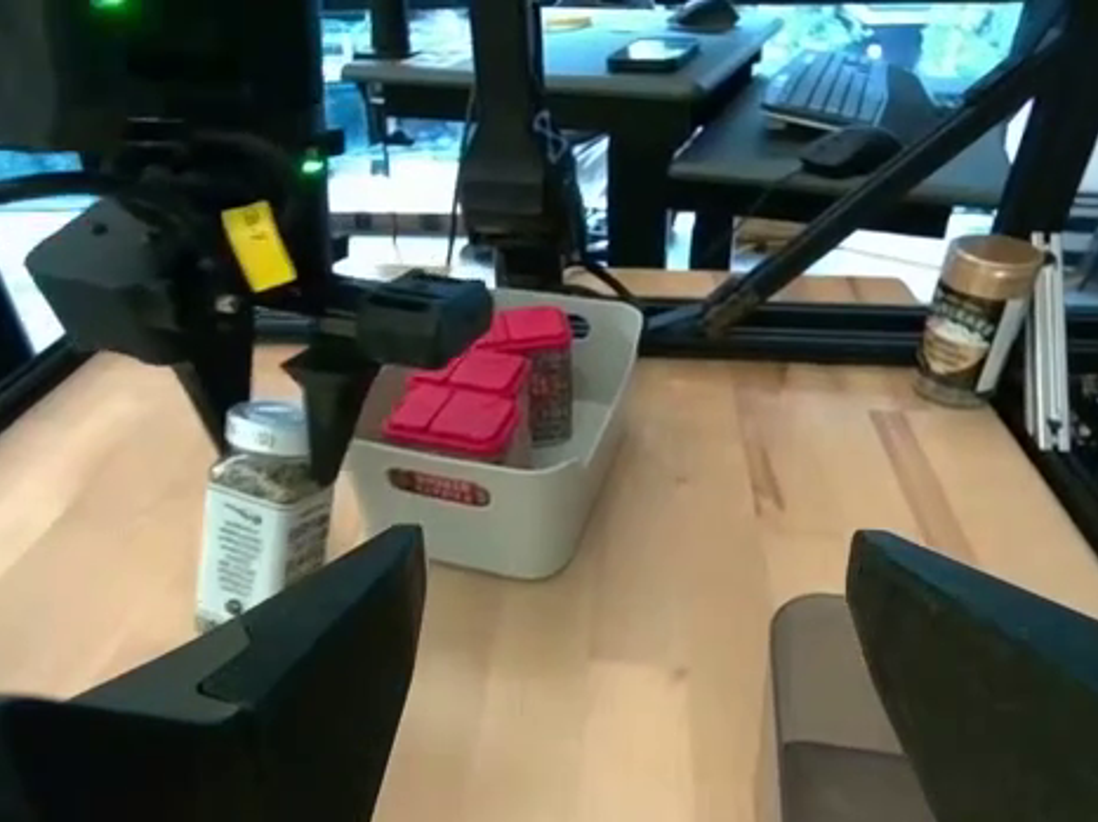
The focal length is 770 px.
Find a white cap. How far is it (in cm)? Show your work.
Pixel: (267, 422)
Edges: (227, 428), (305, 428)
Size in pixels = 305 - 227 = 78 px
True size ≈ 3.2 cm
Distance = focal length × true size / size in pixels = 770 × 3.2 / 78 = 31.6 cm
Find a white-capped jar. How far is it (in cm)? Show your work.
Pixel: (267, 516)
Edges: (206, 511), (328, 523)
Size in pixels = √((328 - 206)² + (523 - 511)²) = 123 px
True size ≈ 5.0 cm
Distance = focal length × true size / size in pixels = 770 × 5.0 / 123 = 31.3 cm
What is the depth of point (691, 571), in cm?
42.2
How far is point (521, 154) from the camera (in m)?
0.526
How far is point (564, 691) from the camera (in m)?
0.358
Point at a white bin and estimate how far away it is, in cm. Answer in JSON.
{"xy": [507, 538], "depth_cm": 39.7}
